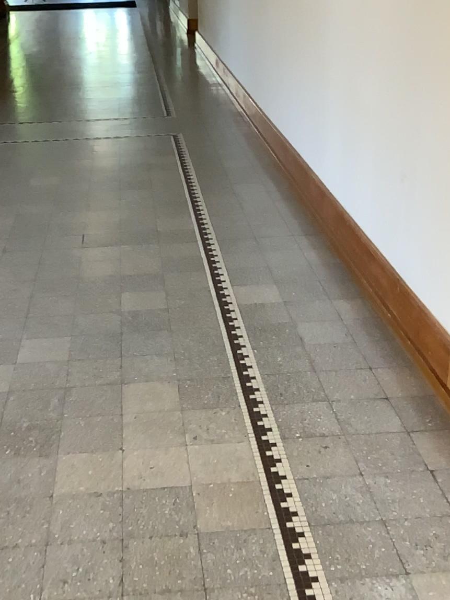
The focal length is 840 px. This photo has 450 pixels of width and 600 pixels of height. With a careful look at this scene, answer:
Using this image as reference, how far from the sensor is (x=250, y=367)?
3.12m

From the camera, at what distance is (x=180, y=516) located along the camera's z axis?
2.36 m

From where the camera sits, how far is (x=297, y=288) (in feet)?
12.4

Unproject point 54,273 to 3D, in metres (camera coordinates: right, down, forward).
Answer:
(-0.81, -0.13, 3.94)

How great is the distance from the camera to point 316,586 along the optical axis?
2.12 meters

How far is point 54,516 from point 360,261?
1909mm

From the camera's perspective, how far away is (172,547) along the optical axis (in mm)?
2246

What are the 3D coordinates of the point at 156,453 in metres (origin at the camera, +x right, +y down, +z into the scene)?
(-0.21, 0.47, 2.63)

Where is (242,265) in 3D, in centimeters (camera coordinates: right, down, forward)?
(8, -17, 404)

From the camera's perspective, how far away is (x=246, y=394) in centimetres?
295

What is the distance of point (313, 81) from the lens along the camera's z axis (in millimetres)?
4494

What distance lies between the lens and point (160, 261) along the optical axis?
4075 mm

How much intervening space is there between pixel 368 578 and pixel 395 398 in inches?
34.6

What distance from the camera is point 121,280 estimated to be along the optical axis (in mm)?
3855
